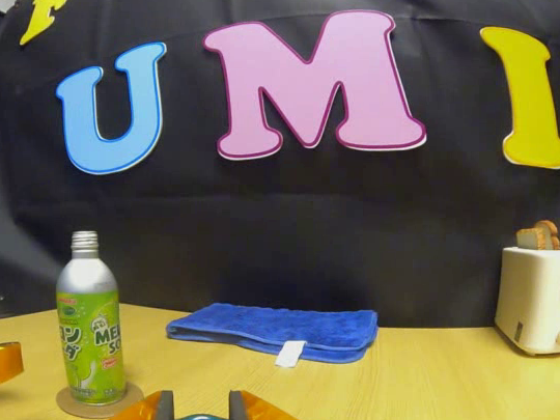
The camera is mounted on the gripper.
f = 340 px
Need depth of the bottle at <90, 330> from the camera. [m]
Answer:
0.260 meters
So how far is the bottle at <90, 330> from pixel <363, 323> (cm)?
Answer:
46.7 centimeters
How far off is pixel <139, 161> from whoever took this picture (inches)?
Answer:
29.3 inches
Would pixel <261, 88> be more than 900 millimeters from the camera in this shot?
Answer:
no
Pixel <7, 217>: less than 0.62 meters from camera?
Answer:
no
